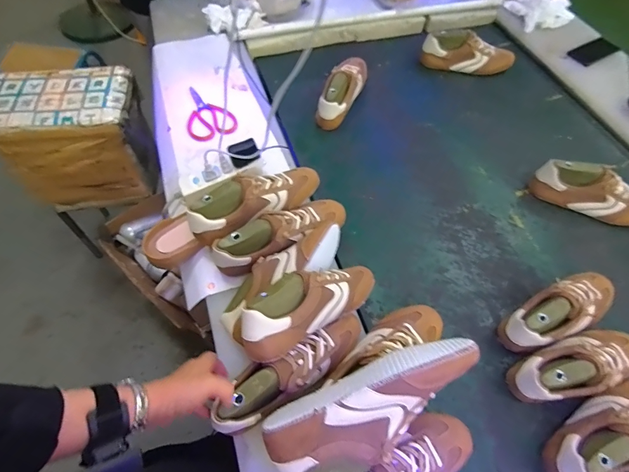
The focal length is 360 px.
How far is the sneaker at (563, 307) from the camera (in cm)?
66.5
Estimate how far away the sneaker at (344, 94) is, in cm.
96.1
